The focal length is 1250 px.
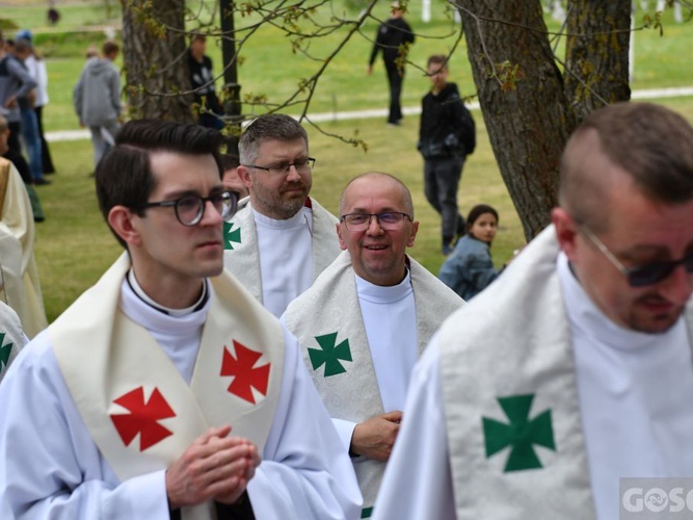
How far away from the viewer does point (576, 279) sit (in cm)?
265

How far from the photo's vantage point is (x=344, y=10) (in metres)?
7.04

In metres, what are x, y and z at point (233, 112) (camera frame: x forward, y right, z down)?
(7.99, -0.72, -0.94)

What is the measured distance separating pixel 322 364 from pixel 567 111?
90.9 inches

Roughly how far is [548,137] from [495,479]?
3816mm

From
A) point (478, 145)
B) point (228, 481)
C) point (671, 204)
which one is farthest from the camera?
point (478, 145)

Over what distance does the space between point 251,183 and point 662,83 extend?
22270 mm

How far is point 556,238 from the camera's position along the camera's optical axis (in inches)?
104

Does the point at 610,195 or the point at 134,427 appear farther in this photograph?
the point at 134,427

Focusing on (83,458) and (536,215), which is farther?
(536,215)

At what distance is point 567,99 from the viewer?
6.29 metres

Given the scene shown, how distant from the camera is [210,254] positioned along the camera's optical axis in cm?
320

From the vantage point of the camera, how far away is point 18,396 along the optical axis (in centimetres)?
322

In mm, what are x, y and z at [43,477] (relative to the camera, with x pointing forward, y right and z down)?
(3230, -780, 560)

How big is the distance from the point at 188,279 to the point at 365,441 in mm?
1267

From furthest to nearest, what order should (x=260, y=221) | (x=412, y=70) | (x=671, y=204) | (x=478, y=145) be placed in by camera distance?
1. (x=412, y=70)
2. (x=478, y=145)
3. (x=260, y=221)
4. (x=671, y=204)

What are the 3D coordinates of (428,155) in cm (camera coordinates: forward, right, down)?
(1285, 84, -107)

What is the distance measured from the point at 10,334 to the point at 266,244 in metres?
1.70

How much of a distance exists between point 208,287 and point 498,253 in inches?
391

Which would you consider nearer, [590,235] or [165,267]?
[590,235]

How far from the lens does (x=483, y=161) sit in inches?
760

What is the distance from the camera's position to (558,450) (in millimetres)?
2640

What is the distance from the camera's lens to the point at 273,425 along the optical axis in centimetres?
350
